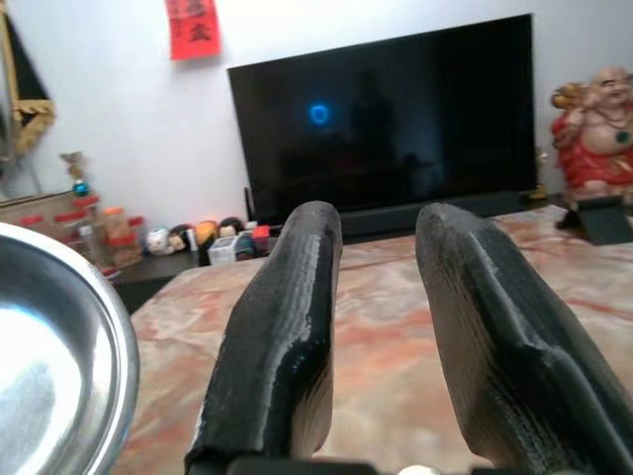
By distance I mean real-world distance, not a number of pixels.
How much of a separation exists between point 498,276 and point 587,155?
60.35 inches

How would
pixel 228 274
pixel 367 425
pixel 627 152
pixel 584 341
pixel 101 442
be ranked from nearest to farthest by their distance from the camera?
pixel 584 341 → pixel 101 442 → pixel 367 425 → pixel 228 274 → pixel 627 152

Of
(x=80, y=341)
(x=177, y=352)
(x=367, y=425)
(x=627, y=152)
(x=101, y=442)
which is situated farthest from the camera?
(x=627, y=152)

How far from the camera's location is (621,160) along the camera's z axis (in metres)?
1.290

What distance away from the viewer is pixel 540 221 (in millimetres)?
757

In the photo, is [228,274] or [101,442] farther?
[228,274]

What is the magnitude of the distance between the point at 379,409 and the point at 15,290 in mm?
272

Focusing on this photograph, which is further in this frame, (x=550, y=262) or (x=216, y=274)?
(x=216, y=274)

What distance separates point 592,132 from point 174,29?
1.531 m

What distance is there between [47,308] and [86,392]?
52 mm

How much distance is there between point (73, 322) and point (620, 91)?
1583 millimetres

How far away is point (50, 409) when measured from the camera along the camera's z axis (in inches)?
7.95

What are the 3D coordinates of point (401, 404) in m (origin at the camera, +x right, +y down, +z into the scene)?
(0.072, 0.147, 0.334)

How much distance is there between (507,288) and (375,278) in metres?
0.561

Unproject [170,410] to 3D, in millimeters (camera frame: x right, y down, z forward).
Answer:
(-139, 174, 382)

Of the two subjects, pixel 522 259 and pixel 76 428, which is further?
pixel 76 428

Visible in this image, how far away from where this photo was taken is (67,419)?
0.199 meters

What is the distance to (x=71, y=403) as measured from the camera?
8.00 inches

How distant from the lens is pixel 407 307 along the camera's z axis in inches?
19.68

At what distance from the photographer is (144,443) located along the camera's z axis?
1.122ft

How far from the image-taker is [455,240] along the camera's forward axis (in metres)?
0.075

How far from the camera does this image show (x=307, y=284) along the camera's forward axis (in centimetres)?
6.4

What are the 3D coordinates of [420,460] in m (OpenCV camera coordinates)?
(0.073, 0.161, 0.276)
